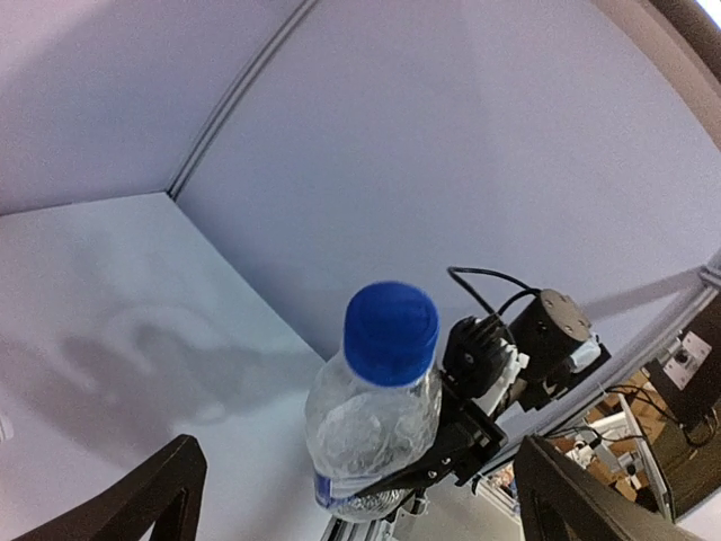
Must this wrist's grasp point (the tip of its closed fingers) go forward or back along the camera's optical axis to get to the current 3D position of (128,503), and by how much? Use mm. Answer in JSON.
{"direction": "back", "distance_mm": 34}

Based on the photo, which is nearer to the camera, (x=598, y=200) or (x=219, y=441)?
(x=219, y=441)

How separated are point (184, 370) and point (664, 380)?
0.961m

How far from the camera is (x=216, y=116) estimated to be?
0.784 metres

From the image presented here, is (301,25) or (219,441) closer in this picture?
(219,441)

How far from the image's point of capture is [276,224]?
0.819 metres

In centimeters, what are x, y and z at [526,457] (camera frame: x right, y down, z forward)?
(4.7, 5.4, 9.1)

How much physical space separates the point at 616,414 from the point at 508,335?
128.5cm

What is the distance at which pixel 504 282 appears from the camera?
2.347ft

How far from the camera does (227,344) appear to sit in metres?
0.634

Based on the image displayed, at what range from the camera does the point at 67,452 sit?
308 millimetres

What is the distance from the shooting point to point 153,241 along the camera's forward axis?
26.59 inches

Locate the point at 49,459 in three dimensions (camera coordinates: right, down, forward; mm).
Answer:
(-336, 211, 285)

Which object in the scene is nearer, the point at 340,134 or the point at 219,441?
the point at 219,441

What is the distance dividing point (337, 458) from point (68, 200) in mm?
702

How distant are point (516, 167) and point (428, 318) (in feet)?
2.128

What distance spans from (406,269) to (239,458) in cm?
47.1

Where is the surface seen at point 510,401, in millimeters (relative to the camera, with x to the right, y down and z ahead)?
(133, 119, 301)

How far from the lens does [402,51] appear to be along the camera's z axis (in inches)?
26.63

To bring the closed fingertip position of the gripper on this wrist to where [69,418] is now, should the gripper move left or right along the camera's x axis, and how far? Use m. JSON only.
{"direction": "left", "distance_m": 0.341}

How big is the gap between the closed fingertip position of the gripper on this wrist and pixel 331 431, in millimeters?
54

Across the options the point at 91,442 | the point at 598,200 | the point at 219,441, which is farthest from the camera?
the point at 598,200

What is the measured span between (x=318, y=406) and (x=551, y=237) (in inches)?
26.32

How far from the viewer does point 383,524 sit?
549 mm

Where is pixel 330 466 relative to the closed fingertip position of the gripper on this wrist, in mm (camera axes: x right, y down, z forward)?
(-13, 39, 66)

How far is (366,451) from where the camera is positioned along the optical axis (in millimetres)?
151

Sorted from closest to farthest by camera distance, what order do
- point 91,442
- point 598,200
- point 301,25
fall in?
point 91,442, point 598,200, point 301,25
